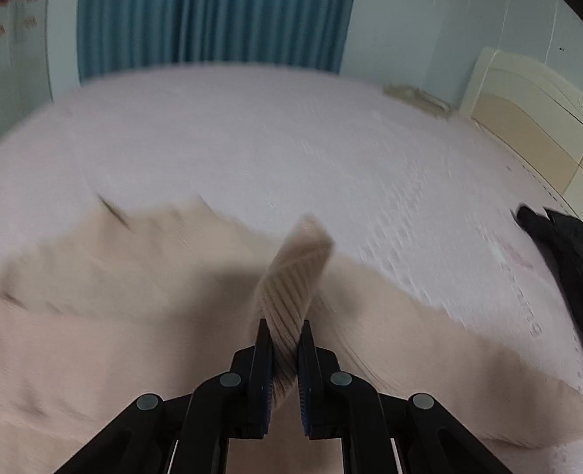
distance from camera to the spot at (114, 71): 129.9 cm
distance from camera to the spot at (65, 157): 35.8 cm
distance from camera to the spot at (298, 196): 34.3 cm
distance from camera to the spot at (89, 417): 11.4 cm
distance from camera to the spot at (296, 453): 13.2 cm
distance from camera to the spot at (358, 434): 4.9 cm
